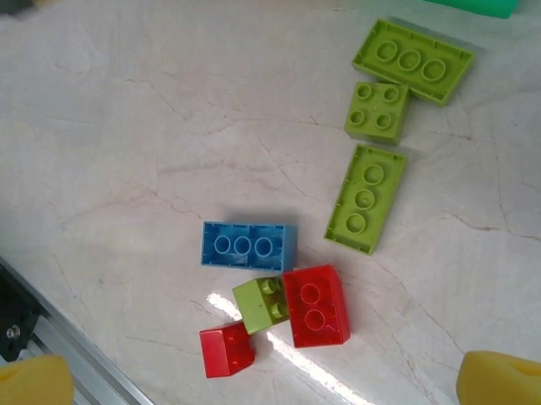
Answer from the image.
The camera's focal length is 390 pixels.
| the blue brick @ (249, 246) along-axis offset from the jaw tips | 7 inches |
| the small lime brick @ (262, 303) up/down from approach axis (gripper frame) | down by 3 inches |
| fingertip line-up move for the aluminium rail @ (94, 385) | left by 6 inches; down by 8 inches |
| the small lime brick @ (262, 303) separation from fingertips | 6 inches |
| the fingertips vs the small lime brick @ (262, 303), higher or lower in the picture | lower |
